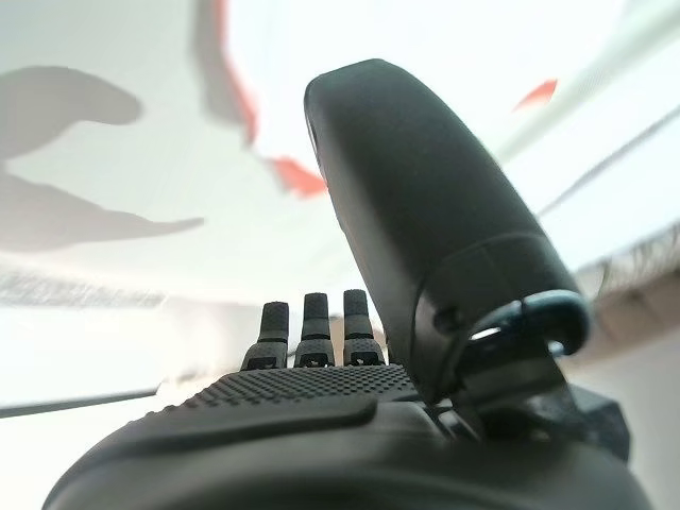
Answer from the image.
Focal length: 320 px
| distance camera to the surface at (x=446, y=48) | 23.0 centimetres |
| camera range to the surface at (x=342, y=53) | 20.9 centimetres |
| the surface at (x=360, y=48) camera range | 21.0 centimetres |
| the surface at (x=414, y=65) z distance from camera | 23.5 centimetres |
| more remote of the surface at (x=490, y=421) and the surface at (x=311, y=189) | the surface at (x=311, y=189) |
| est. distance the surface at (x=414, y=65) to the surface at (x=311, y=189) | 14.0 centimetres |
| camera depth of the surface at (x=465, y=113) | 29.9 centimetres |
